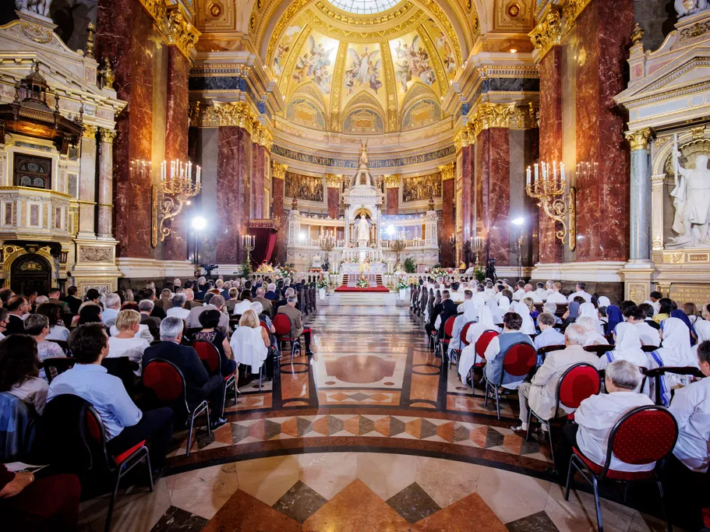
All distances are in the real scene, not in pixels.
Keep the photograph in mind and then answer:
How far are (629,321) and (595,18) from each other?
9681 millimetres

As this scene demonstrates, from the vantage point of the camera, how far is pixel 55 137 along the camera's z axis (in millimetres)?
8916

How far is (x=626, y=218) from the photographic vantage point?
9990 millimetres

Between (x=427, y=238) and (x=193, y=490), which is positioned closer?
(x=193, y=490)

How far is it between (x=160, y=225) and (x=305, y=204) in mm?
15685

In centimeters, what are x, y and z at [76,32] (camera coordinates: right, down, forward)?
(-702, -590, 1018)

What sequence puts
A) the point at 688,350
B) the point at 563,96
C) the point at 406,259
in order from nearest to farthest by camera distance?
the point at 688,350
the point at 563,96
the point at 406,259

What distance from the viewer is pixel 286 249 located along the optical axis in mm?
25663

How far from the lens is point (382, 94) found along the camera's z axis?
28.7 m

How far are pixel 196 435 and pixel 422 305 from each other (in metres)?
9.37

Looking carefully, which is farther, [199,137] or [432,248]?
[432,248]

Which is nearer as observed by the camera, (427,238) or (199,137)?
(199,137)

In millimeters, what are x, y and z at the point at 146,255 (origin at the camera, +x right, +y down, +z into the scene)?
(-6030, -294, 11678)

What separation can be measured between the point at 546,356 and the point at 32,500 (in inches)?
160

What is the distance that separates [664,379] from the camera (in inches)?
173

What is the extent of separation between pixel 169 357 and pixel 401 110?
91.6 ft

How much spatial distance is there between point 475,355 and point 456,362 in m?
1.72

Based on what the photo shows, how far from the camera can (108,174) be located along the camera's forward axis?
10.1m

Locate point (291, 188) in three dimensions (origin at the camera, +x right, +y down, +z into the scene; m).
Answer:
(-4.29, -5.18, 26.99)

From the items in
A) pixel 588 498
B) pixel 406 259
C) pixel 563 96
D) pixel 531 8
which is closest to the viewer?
pixel 588 498

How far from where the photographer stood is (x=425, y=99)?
27227mm

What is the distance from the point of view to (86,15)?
1028cm

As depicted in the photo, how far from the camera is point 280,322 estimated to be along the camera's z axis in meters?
7.45
